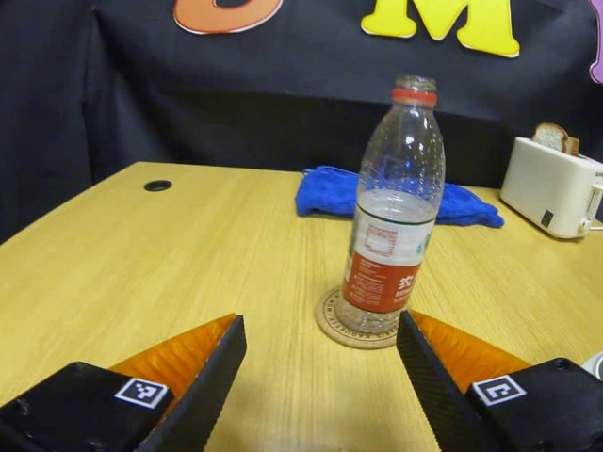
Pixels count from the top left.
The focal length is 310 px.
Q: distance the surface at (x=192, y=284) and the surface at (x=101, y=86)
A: 660 millimeters
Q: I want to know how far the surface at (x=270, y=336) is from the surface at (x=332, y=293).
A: 85 millimeters
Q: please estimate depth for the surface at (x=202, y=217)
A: 416 millimeters
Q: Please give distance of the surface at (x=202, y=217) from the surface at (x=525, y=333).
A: 431 millimeters
